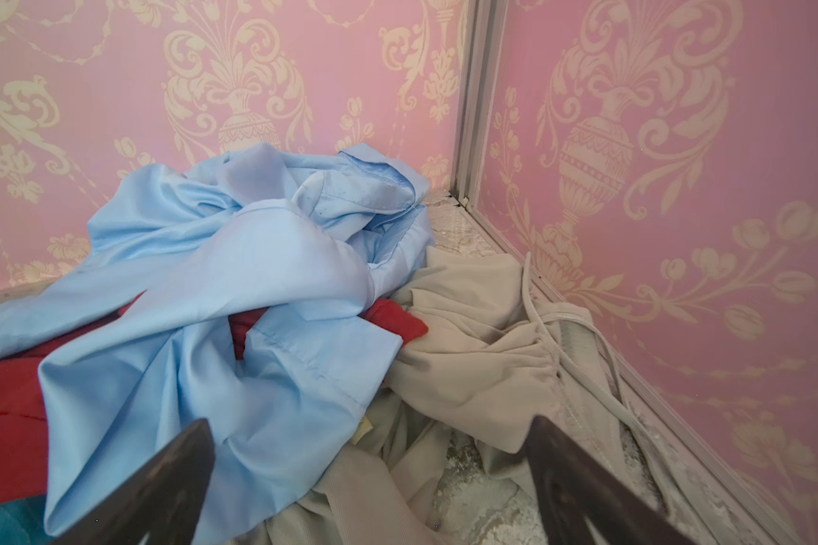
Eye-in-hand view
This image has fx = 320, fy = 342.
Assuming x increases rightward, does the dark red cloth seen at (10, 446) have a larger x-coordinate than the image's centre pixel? No
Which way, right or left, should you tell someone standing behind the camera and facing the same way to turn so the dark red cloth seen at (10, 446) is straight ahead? Left
